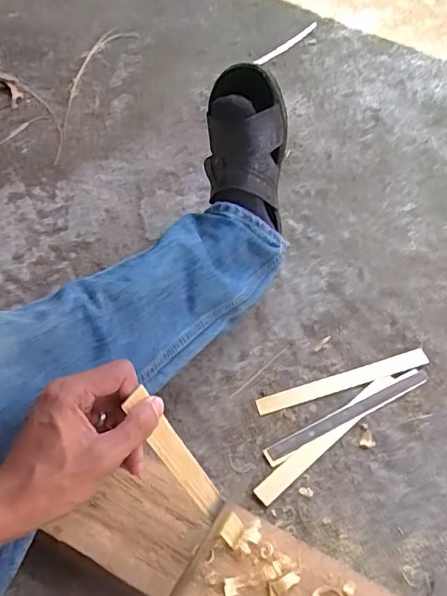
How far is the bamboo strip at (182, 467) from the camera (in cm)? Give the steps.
Edge pixels: (131, 394), (237, 542)
Real span ≈ 15.2 cm
Apparent span = √((237 − 131)² + (542 − 394)²) = 182 px
Focal length ≈ 540 px
Distance = focal length × real span ÷ apparent span = 540 × 15.2 ÷ 182 = 45.1 cm
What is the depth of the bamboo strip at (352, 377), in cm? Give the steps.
Edge pixels: (256, 408), (425, 355)
Real span ≈ 22.4 cm
Apparent span = √((425 − 256)² + (408 − 355)²) = 177 px
Distance = focal length × real span ÷ apparent span = 540 × 22.4 ÷ 177 = 68.3 cm
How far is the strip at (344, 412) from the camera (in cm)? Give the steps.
Edge pixels: (266, 460), (425, 371)
Real span ≈ 22.1 cm
Apparent span = √((425 − 266)² + (460 − 371)²) = 182 px
Distance = focal length × real span ÷ apparent span = 540 × 22.1 ÷ 182 = 65.6 cm
